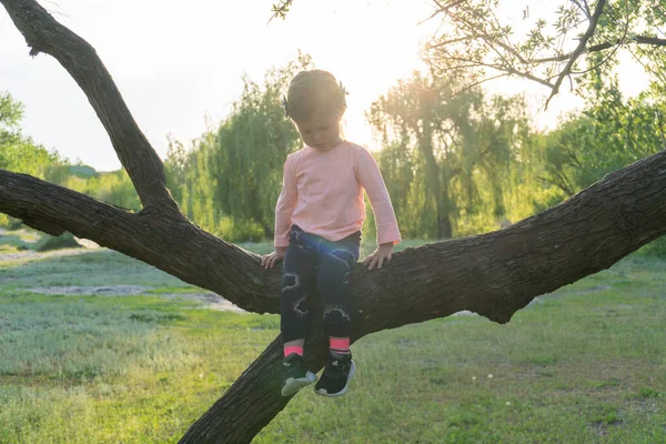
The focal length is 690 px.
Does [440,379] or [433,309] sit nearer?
[433,309]

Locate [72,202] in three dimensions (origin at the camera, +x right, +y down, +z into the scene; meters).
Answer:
(-1.29, -0.10, 3.44)

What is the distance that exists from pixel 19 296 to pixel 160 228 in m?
15.2

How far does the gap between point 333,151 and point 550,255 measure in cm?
115

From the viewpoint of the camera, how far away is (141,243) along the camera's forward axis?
137 inches

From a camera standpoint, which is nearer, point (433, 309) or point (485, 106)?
point (433, 309)

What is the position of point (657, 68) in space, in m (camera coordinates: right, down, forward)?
(5.75, -2.72, 12.25)

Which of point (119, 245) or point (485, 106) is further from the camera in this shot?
point (485, 106)

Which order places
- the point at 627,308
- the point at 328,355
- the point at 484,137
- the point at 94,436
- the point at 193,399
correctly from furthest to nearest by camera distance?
the point at 484,137
the point at 627,308
the point at 193,399
the point at 94,436
the point at 328,355

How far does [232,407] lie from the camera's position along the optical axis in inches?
142

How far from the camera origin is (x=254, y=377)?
3.54 meters

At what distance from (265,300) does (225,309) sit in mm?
13258

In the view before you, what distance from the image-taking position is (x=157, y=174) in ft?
12.1

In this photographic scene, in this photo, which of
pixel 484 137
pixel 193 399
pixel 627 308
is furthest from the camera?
pixel 484 137

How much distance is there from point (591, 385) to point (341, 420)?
131 inches

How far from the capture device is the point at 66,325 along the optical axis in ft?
41.3

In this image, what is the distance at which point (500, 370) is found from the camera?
30.6ft

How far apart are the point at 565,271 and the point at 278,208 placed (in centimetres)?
143

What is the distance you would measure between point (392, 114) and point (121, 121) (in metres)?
26.9

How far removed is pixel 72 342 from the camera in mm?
11078

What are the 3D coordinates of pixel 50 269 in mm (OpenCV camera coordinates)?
(-10037, 1676, 24594)

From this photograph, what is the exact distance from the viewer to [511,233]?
3.33 m

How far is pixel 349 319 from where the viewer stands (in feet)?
10.4
